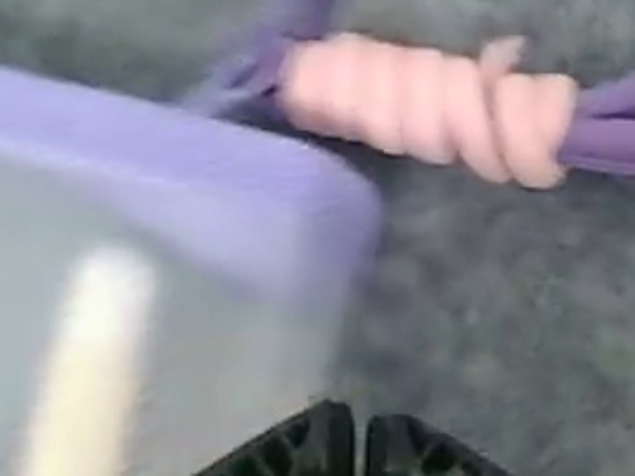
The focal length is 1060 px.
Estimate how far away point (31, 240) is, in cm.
16.0
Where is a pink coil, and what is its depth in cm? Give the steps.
Location: (434, 107)
Opposite edges: (282, 70), (569, 121)
Apparent span = √((569 - 282)² + (121 - 70)²) = 291 px
Actual span ≈ 4.4 cm
Depth = focal length · actual span / apparent span = 1060 · 4.4 / 291 = 16.0 cm
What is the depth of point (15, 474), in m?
0.152
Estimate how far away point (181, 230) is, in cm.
15.4
